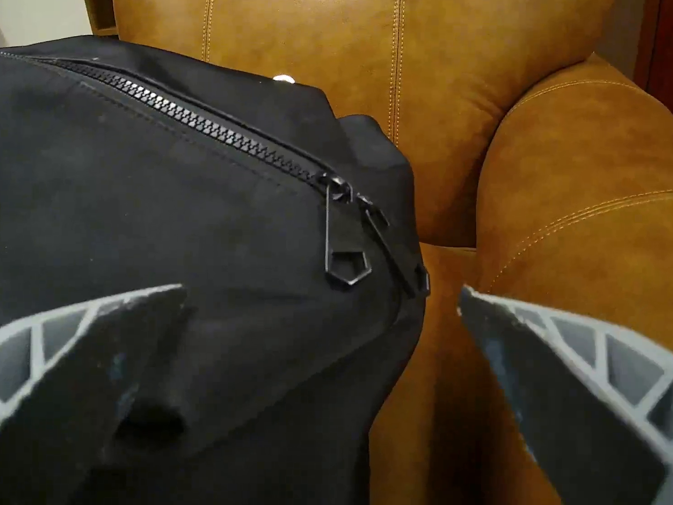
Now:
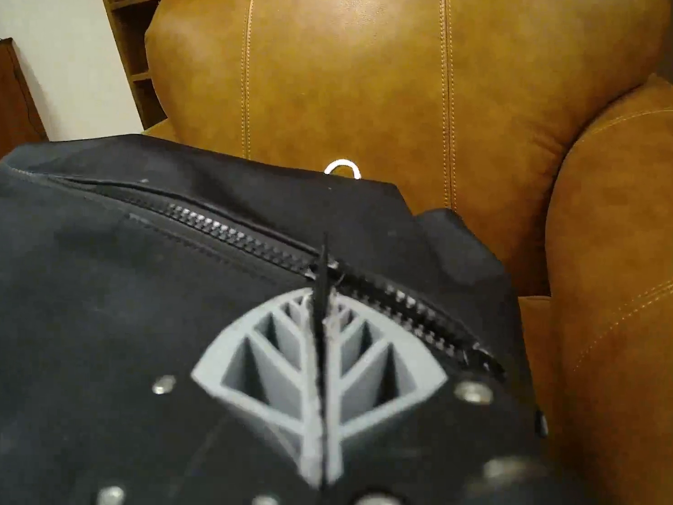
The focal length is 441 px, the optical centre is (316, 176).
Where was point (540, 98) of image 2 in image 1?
[482, 63]
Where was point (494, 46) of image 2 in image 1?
[443, 11]
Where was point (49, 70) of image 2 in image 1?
[13, 21]
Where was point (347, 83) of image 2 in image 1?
[305, 37]
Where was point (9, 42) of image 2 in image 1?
out of view
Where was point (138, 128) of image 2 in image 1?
hidden
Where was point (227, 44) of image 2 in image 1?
out of view
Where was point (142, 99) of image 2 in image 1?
hidden
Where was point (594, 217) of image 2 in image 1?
[518, 168]
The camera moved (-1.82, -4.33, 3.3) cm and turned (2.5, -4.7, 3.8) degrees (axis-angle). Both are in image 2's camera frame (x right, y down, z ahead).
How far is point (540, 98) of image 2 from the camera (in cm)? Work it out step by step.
In image 1: (482, 63)
Lens distortion: too large to triangulate
Estimated depth ≈ 51.5 cm
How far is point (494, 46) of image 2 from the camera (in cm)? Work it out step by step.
In image 1: (443, 11)
Lens distortion: small
With the camera's turn undone = (443, 11) rotated by (-2.5, 4.7, -3.8) degrees = (470, 19)
Shift in y = 19 − 46 = -27 px
Pixels from centre = 19 − 176 = -157 px
Depth = (focal length × move down − pixels from centre × move ahead) ÷ shift = (441 × (-4.33) − (-157) × 3.3) ÷ (-27) = (-1909.53 − (-518.1)) ÷ (-27) = -1391.43 ÷ (-27) = 51.5 cm
